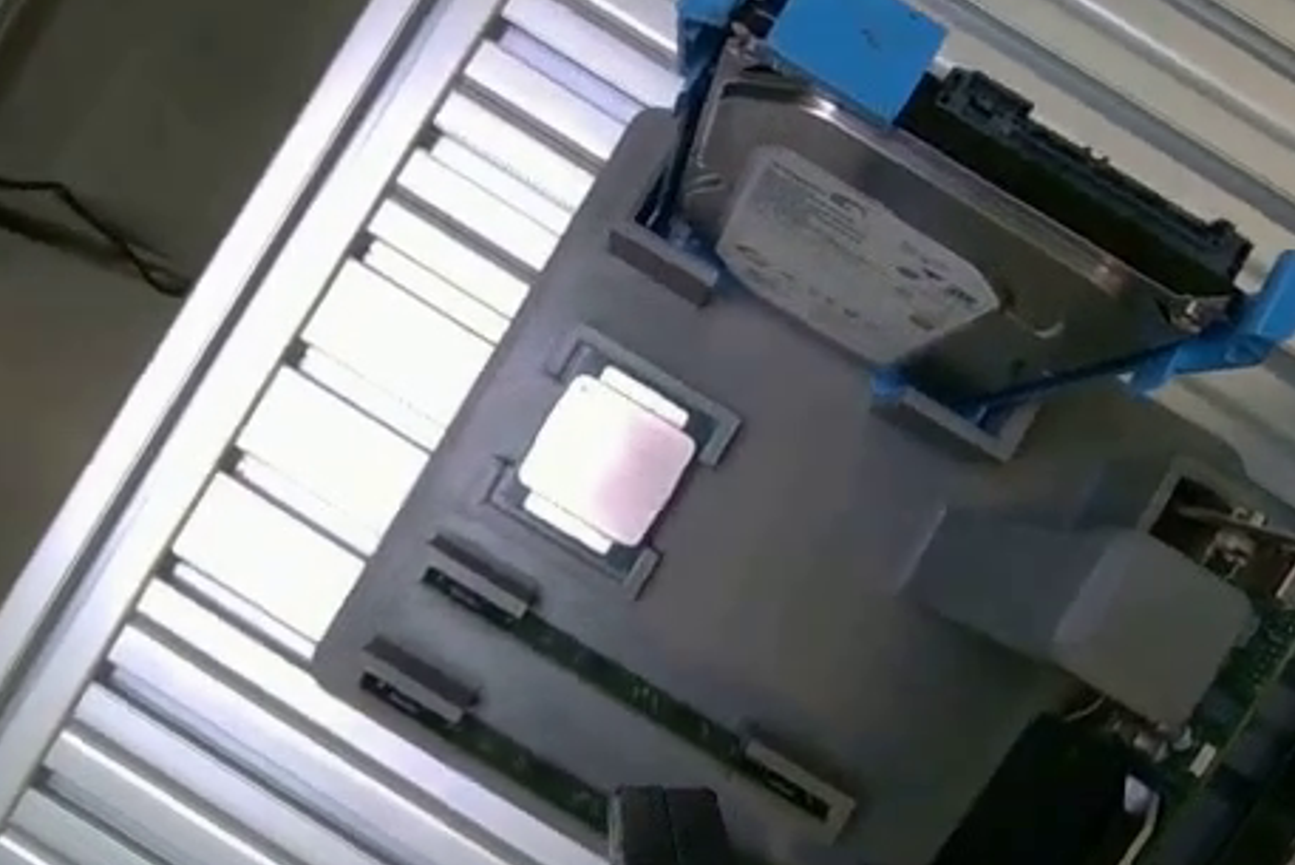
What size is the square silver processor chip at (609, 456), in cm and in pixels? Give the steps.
Actual span ≈ 4.3 cm
Edge pixels: (575, 519), (647, 390)
Apparent span = √((647 - 575)² + (519 - 390)²) = 148 px
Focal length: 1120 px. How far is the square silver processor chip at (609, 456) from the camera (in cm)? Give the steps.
Depth = focal length × actual span / apparent span = 1120 × 4.3 / 148 = 32.5 cm
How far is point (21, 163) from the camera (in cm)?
122.1
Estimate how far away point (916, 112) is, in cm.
19.2
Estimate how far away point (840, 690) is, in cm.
34.0
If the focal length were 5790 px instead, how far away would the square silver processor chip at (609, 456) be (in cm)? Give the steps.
Depth = focal length × actual span / apparent span = 5790 × 4.3 / 148 = 168.2 cm
